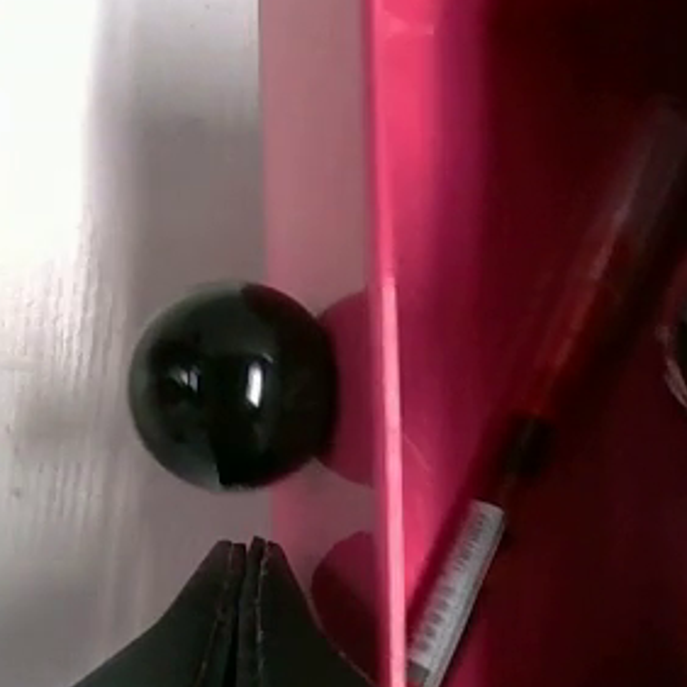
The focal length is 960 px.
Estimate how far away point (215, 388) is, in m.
0.13
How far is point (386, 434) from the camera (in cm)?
11.8
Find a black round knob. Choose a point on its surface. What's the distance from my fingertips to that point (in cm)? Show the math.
Where the fingertips would meet: at (247, 564), depth ≈ 14.9 cm
Black round knob: at (230, 393), depth ≈ 12.6 cm
Forward = object depth − fingertip depth = 12.6 − 14.9 = -2.3 cm
Right of the fingertips ≈ -0.1 cm
Down from the fingertips ≈ -2.5 cm
Distance = √(forward² + right² + down²) = √((-2.3)² + (-0.1)² + (-2.5)²) = 3.4 cm
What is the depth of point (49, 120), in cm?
22.2
